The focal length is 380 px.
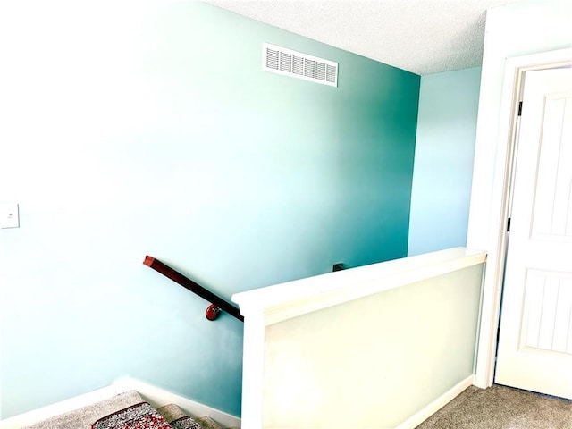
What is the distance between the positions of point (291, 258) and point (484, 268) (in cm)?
133

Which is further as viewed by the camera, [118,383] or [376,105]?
[376,105]

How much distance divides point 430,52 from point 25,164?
2938 mm

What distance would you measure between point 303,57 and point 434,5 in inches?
37.9

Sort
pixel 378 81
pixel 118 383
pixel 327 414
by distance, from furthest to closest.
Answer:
1. pixel 378 81
2. pixel 118 383
3. pixel 327 414

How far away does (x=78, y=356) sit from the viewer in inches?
78.7

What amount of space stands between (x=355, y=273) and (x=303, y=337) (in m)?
0.41

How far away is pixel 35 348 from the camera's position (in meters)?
1.87

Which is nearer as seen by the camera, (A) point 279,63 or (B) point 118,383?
(B) point 118,383

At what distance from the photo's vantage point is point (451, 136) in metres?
3.68

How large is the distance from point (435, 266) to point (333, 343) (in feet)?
2.46

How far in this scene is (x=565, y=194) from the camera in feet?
7.22

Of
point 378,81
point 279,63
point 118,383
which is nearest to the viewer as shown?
point 118,383

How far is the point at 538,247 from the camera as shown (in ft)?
7.47

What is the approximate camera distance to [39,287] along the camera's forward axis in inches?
73.4

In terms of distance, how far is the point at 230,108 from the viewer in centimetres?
248

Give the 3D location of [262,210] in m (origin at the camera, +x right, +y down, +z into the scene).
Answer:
(-0.17, -0.03, 2.73)

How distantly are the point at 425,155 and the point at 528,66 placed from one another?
1724 millimetres

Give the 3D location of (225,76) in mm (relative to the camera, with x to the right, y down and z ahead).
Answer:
(-387, -885, 2443)

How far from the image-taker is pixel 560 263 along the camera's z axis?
222cm

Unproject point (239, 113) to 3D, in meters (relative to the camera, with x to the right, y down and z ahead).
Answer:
(-0.31, -0.67, 2.54)

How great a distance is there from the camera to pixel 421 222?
3.93 metres
